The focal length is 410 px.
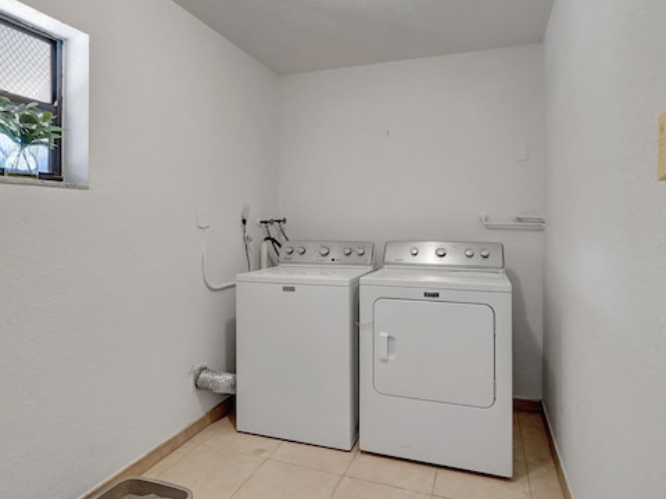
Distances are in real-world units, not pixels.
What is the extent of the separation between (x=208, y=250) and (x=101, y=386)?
0.90 metres

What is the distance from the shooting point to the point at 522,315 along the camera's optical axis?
103 inches

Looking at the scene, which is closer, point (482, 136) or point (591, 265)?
point (591, 265)

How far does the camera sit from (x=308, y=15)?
7.25 feet

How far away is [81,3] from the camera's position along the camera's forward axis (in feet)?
5.31

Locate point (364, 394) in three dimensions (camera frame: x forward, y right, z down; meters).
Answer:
(2.12, 0.16, 0.75)

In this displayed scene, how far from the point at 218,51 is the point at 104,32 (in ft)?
2.67

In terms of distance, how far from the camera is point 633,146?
37.8 inches

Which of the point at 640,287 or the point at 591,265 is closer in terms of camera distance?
the point at 640,287

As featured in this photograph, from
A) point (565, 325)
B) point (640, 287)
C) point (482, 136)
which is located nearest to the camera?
point (640, 287)

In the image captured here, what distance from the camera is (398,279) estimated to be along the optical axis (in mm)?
2058

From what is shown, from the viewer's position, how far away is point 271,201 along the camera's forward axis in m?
3.08

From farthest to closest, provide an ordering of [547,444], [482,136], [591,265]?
1. [482,136]
2. [547,444]
3. [591,265]

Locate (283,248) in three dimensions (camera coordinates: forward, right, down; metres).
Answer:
(2.86, -0.34, -0.01)

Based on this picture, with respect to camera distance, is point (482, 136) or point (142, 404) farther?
point (482, 136)

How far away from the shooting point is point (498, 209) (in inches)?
104

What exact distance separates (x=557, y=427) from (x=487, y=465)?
0.42 m

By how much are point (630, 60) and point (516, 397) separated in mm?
2253

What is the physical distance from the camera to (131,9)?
1.85 metres

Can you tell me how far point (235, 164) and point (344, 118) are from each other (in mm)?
896

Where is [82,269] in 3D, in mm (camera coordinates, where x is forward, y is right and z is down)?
(1653, -1004, 79)

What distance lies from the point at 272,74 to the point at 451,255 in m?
1.91

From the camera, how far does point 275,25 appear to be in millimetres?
2327
